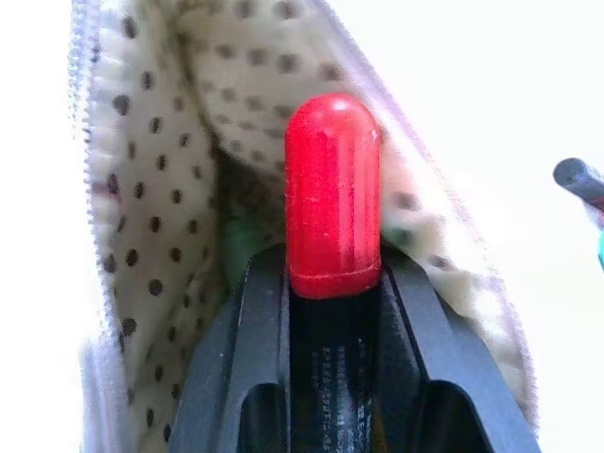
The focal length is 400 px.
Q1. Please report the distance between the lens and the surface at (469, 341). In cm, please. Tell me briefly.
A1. In camera coordinates, the surface at (469, 341) has a depth of 6.4 centimeters.

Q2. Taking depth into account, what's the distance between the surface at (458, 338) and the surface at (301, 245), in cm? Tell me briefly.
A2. A string stretched from the surface at (458, 338) to the surface at (301, 245) would measure 3.0 centimeters.

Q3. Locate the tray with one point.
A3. I don't see any tray in this image.

